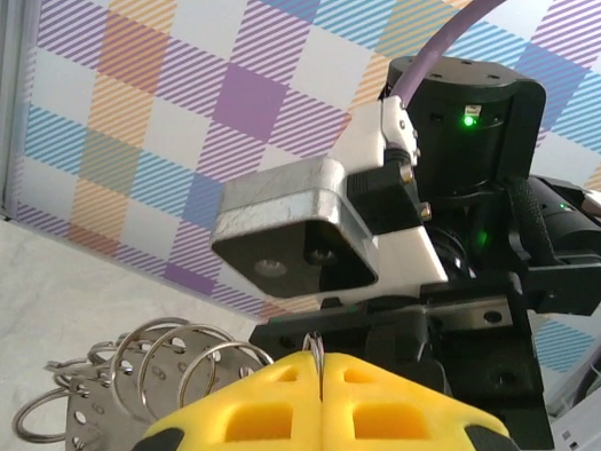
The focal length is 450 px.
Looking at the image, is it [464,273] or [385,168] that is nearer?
[385,168]

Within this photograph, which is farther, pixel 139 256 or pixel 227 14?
pixel 139 256

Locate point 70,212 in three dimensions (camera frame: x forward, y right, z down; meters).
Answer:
(0.757, -0.381, -0.022)

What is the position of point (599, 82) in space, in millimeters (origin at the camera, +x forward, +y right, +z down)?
(559, 390, -186)

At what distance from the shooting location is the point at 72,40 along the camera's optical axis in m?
0.63

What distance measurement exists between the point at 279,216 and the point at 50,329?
0.55 metres

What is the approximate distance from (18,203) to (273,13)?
20.80 inches

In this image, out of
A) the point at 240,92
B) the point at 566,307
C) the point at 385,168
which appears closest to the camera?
the point at 385,168

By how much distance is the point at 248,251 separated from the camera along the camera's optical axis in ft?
0.44

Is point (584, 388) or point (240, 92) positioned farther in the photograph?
point (584, 388)

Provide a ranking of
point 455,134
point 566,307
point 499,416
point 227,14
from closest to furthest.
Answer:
point 499,416, point 455,134, point 566,307, point 227,14

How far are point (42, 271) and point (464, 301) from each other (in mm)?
634

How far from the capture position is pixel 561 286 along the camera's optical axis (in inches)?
8.39

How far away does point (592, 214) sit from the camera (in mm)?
244

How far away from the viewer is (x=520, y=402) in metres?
0.16

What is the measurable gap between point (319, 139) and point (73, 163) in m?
0.39

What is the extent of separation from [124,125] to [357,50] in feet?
1.19

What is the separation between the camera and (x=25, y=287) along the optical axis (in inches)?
23.72

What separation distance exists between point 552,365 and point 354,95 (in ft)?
1.88

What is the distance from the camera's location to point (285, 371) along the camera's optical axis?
8.3cm

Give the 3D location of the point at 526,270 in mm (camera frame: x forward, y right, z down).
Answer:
(208, 106, 21)

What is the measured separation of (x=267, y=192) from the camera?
0.13 m

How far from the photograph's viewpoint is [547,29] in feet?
1.77
